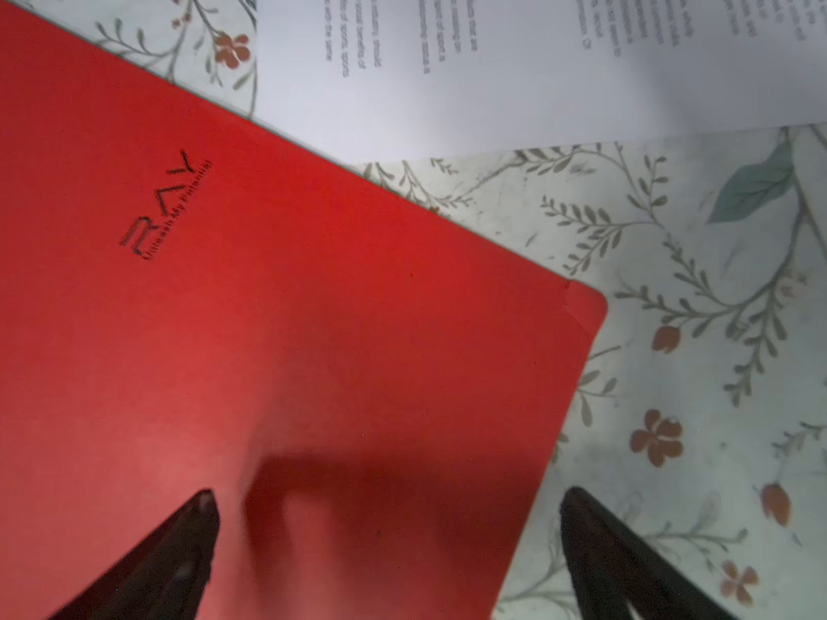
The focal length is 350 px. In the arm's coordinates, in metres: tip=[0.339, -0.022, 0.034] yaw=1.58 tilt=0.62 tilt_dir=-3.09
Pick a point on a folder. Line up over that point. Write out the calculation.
Folder: at (214, 331)
Where the gripper would land: (386, 490)
Offset right in the picture ≈ -0.059 m
Offset up in the picture ≈ 0.048 m
Picture right, in the arm's axes = (cos(yaw), sin(yaw)) = (cos(1.58), sin(1.58)) = (-0.009, 1.000)
Picture up, in the arm's axes = (-sin(yaw), cos(yaw)) = (-1.000, -0.009)
Move = offset right × picture right + offset up × picture up = -0.059 × (-0.009, 1.000) + 0.048 × (-1.000, -0.009) = (-0.047, -0.059) m
Target = tip + move = (0.339, -0.022) + (-0.047, -0.059) = (0.292, -0.081) m
Distance to move = √((-0.047)² + (-0.059)²) = 0.075 m
Lined up to begin with (within 0.02 m)? 0.075 ≥ 0.02, so no
